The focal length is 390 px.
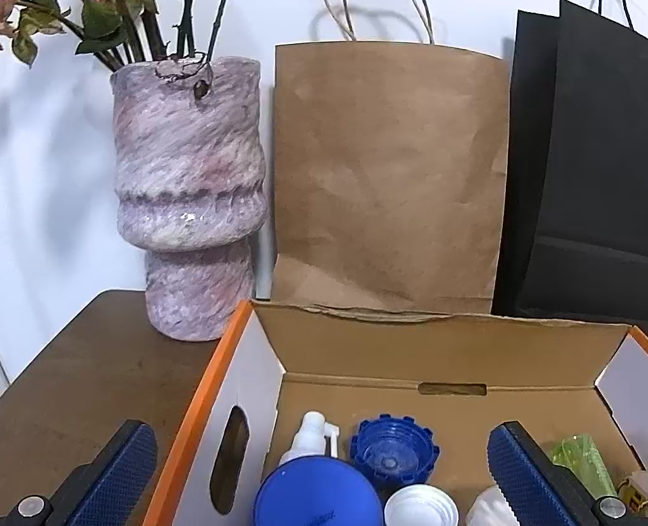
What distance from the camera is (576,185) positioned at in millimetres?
256

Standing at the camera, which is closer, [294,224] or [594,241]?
[594,241]

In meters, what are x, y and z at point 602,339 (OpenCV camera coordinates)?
(0.233, 0.056, 0.264)

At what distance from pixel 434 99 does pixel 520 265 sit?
0.494ft

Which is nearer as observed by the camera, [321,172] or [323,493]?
[323,493]

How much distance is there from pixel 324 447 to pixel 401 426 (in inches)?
2.01

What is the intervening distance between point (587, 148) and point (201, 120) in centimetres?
28.6

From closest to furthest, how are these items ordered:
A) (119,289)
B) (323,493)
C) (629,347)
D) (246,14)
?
(323,493) < (629,347) < (246,14) < (119,289)

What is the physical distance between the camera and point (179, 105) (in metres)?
0.244

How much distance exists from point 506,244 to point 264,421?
0.799 feet

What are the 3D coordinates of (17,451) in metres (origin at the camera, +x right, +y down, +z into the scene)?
(-0.220, 0.126, 0.191)

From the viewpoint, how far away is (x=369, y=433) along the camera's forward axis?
220 mm

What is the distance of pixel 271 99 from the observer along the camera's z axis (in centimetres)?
33.8

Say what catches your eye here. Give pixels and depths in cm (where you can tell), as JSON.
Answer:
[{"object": "open cardboard box", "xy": [439, 344], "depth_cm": 27.5}, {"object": "blue ridged cap", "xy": [392, 458], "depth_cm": 20.2}, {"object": "white cap", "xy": [421, 519], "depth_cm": 16.5}, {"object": "white spray bottle", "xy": [308, 446]}, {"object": "brown paper bag", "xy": [388, 172], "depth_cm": 31.2}, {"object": "big blue lid", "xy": [318, 516], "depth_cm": 15.3}]

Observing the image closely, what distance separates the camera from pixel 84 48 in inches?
8.72

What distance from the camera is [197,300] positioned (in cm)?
31.8

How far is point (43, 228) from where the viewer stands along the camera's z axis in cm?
42.2

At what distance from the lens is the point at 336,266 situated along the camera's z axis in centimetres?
34.7
